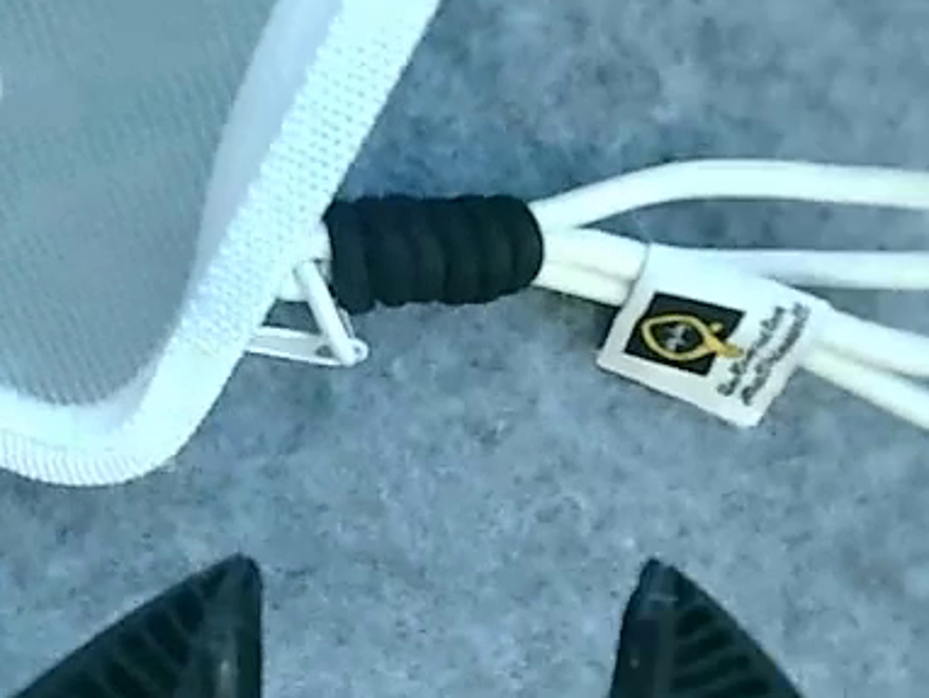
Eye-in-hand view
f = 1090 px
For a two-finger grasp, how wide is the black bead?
17 mm.
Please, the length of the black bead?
34 mm.
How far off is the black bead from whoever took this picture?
171 mm.
